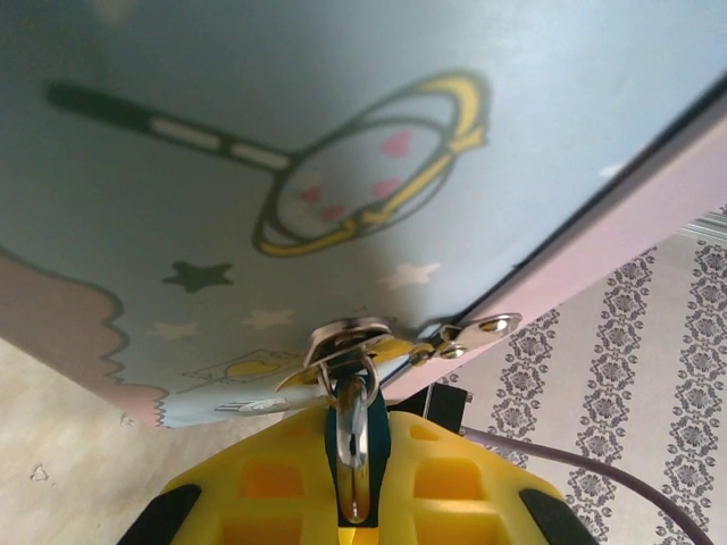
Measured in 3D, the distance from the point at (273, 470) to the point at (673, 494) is 32.7 in.
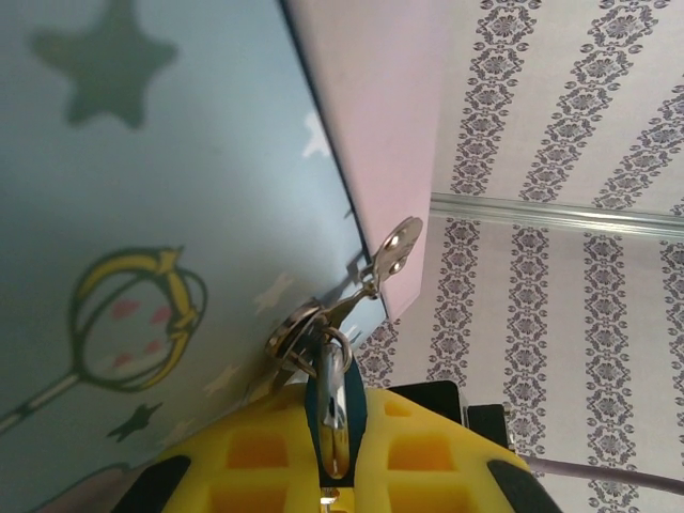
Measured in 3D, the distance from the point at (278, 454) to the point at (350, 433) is 0.5 in.
